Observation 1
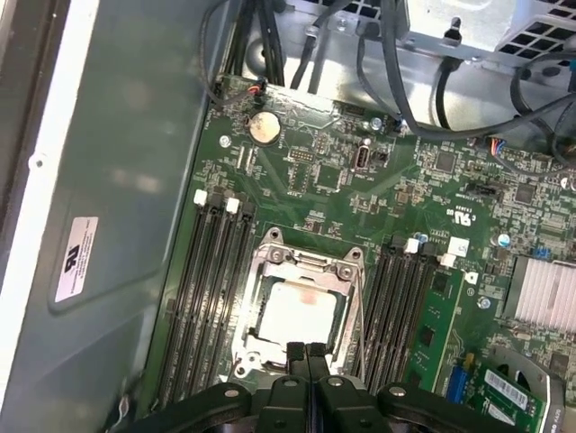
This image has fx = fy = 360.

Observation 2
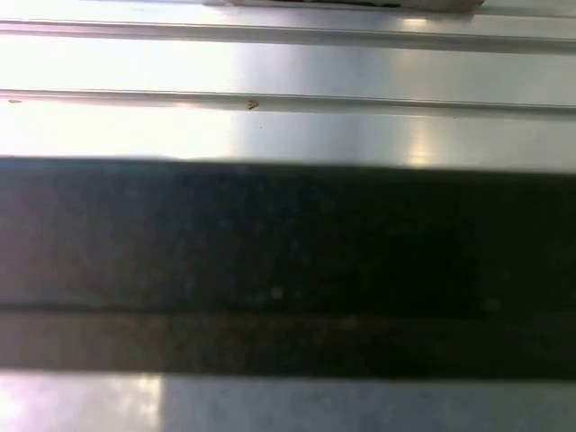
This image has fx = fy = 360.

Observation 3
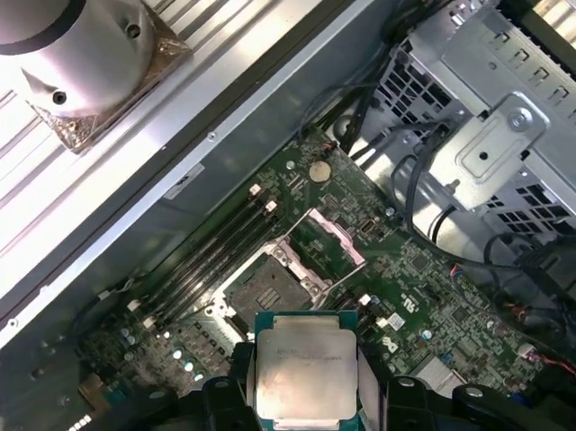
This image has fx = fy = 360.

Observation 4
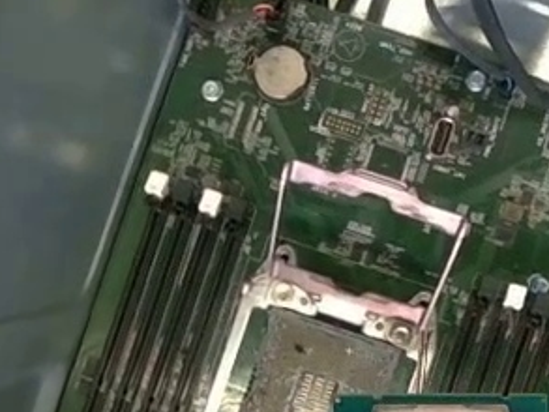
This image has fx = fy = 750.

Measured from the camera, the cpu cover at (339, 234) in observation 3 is 12.8 inches away.
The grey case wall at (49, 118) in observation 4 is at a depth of 8.6 inches.
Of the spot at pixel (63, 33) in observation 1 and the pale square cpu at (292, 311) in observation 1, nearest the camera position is the spot at pixel (63, 33) in observation 1.
